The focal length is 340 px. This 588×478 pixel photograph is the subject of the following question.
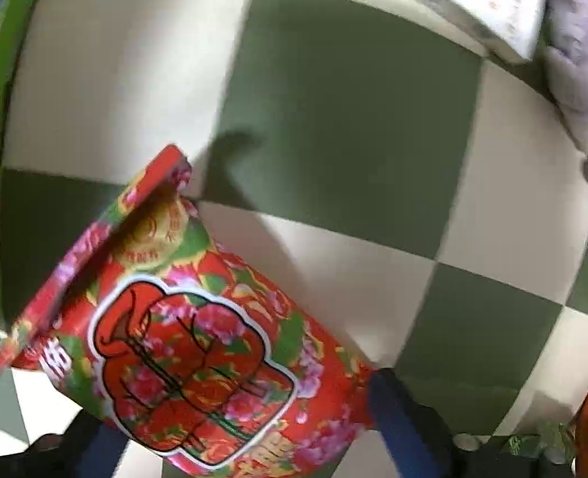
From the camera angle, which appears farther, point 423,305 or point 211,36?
point 423,305

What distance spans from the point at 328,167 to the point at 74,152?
68 millimetres

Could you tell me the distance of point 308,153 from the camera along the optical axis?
0.084 metres

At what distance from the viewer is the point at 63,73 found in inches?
2.81

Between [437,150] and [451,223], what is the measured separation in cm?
2.1

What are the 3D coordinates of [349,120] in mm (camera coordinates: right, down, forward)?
(15, -30, 83)

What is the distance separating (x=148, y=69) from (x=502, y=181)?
0.338 ft

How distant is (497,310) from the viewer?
9.8 centimetres

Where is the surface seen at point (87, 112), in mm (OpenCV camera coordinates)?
(-54, -36, 75)

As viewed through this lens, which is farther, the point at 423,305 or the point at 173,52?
the point at 423,305

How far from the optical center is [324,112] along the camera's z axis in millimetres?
82

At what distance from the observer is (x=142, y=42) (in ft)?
0.238

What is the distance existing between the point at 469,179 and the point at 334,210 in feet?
0.136

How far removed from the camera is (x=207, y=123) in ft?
0.262

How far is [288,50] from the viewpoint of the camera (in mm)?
78

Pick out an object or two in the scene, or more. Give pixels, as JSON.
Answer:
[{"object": "green-and-white checkered tabletop", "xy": [341, 132]}, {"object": "red floral wet-wipe pack", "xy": [191, 338]}]

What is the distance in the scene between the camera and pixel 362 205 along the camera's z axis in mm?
88
